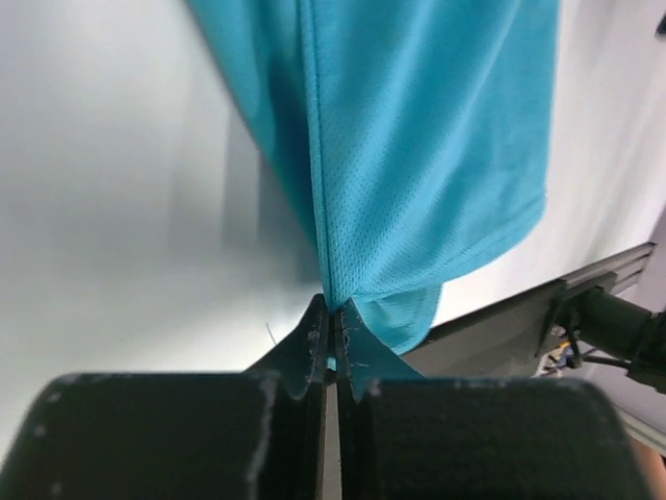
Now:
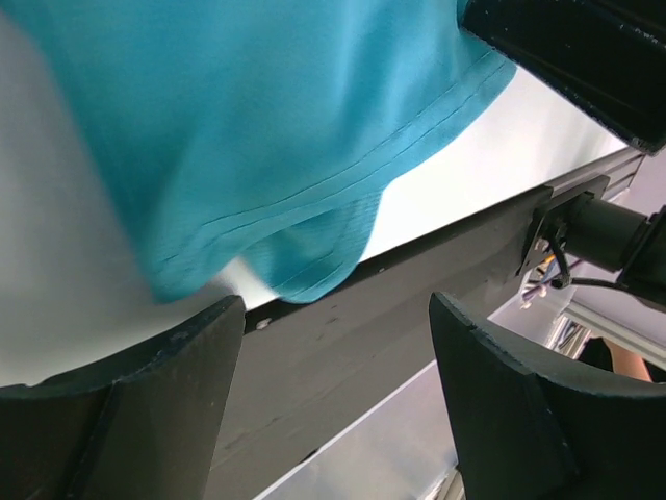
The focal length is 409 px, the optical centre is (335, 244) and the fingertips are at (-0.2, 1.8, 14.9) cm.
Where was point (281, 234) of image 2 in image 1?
[374, 304]
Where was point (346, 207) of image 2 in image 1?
[418, 291]
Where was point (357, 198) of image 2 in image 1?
[428, 285]
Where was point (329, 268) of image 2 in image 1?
[408, 334]
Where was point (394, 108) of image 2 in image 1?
[463, 236]
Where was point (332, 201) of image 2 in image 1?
[413, 286]
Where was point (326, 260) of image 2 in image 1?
[403, 328]
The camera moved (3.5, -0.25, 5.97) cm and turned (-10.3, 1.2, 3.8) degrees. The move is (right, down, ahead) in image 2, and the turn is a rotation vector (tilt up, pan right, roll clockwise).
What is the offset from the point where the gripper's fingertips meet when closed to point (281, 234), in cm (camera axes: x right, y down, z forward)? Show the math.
In image 1: (374, 304)
Lens distortion: small
Without the rotation = (374, 304) rotated by (10.3, -1.2, -3.8) degrees = (366, 228)
Shift in x = 366 - 281 = 85 px
Pixels from centre = 366 - 335 = 31 px
Depth = (focal length · move right - pixels from centre · move ahead) / shift = (409 · 3.5 - 31 · 5.97) / 85 = (1431.5 - 185.07) / 85 = 1246.43 / 85 = 14.7 cm
Right of the camera = (x - centre x) · depth / focal length = (281 - 335) · 14.7 / 409 = -1.9 cm
Down from the camera = (y - centre y) · depth / focal length = (234 - 244) · 14.7 / 409 = -0.4 cm
From the fingertips = (right, down, depth) - fingertips = (-1.9, -0.4, 14.7) - (-0.2, 1.8, 14.9) = (-1.7, -2.2, -0.2) cm
Is that point where the fingertips would close? maybe
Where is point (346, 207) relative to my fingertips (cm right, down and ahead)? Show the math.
In image 1: (418, 291)
Lens distortion: small
Without the rotation = (418, 291) rotated by (10.3, -1.2, -3.8) degrees = (409, 212)
Shift in x = 409 - 346 = 63 px
Pixels from centre = 409 - 335 = 74 px
Depth = (focal length · move right - pixels from centre · move ahead) / shift = (409 · 3.5 - 74 · 5.97) / 63 = (1431.5 - 441.78) / 63 = 989.72 / 63 = 15.7 cm
Right of the camera = (x - centre x) · depth / focal length = (346 - 335) · 15.7 / 409 = 0.4 cm
Down from the camera = (y - centre y) · depth / focal length = (207 - 244) · 15.7 / 409 = -1.4 cm
From the fingertips = (right, down, depth) - fingertips = (0.4, -1.4, 15.7) - (-0.2, 1.8, 14.9) = (0.6, -3.2, 0.8) cm
Is that point where the fingertips would close? no
